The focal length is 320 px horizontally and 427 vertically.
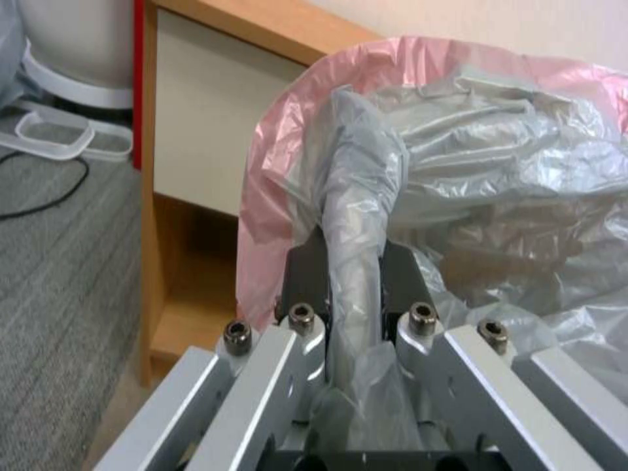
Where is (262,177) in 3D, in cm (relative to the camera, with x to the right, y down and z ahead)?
(-2.2, -1.8, 13.5)

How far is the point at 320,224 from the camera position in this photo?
0.404ft

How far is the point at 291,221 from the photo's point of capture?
13.3 centimetres

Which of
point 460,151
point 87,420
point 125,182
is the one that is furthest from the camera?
point 125,182

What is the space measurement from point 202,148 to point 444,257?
27.0 cm

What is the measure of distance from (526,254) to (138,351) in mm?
571

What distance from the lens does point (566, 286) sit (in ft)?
0.512

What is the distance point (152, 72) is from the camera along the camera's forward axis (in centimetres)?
30.4

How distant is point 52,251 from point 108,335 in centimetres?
19.9

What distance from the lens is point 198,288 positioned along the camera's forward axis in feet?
1.862

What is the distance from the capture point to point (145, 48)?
29.5cm

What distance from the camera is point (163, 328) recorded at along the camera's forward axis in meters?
0.496

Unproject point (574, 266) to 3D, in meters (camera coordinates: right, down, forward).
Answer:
(0.127, 0.012, 0.154)

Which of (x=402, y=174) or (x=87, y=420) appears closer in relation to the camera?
(x=402, y=174)

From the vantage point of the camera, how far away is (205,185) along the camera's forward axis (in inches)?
14.11

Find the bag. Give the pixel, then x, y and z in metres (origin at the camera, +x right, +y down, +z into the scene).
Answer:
[357, 196], at (0.015, -0.010, 0.107)

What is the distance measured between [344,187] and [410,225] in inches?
1.99
